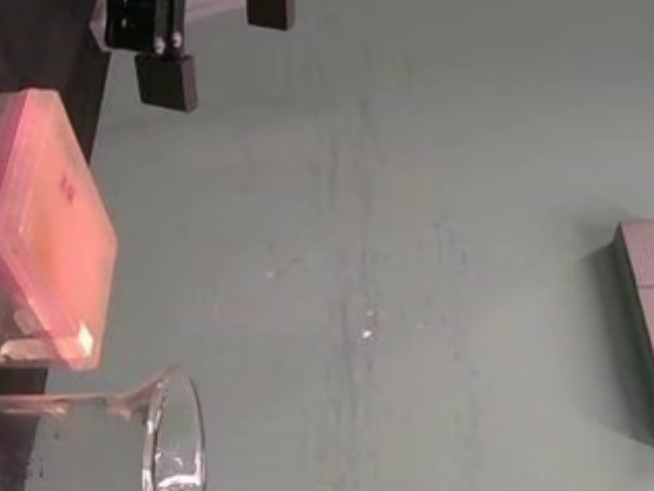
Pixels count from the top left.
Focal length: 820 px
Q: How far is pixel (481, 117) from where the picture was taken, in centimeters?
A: 101.8cm
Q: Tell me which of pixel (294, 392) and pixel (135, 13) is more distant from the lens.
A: pixel (294, 392)
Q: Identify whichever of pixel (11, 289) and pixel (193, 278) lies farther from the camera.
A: pixel (193, 278)
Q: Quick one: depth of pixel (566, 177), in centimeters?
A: 96.4cm
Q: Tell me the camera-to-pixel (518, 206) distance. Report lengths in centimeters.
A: 94.4cm
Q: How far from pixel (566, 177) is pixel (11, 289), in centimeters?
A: 75.4cm
